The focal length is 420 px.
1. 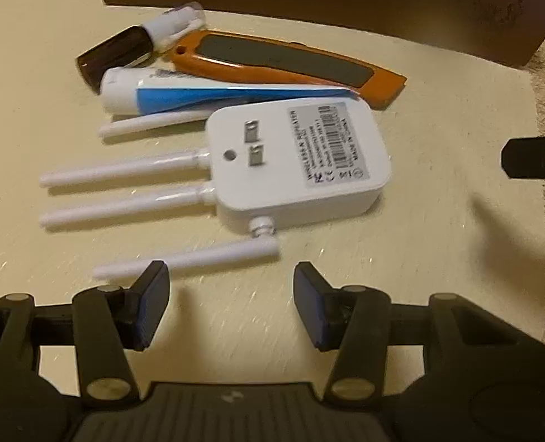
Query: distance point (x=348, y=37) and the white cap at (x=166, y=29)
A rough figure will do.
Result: 0.13m
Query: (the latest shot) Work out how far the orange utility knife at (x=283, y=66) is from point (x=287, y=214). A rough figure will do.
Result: 0.10m
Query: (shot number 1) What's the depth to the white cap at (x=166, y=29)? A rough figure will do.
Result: 0.24m
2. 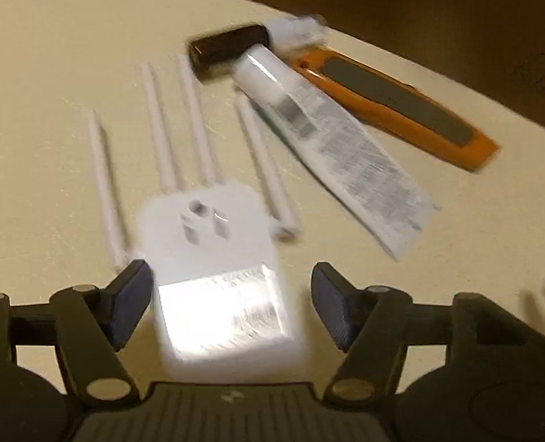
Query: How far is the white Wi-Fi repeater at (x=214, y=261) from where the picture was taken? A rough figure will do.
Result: 0.14m
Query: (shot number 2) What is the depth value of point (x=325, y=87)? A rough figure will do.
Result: 0.24m
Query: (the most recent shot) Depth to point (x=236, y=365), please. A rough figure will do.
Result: 0.13m
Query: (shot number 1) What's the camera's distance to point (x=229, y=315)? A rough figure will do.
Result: 0.20m
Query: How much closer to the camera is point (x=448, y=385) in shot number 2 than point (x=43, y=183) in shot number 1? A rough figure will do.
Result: 0.15m
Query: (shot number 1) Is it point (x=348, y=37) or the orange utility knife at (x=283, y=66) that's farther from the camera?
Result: Point (x=348, y=37)
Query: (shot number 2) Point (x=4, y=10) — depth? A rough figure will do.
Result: 0.24m
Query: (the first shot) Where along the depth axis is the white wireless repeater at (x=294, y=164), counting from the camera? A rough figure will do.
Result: 0.20m
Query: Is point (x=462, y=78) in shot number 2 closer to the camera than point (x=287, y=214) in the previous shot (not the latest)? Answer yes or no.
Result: No
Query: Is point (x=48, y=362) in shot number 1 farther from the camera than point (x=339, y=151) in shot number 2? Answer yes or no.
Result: No
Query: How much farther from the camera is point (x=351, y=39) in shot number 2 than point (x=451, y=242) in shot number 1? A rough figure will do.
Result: 0.05m
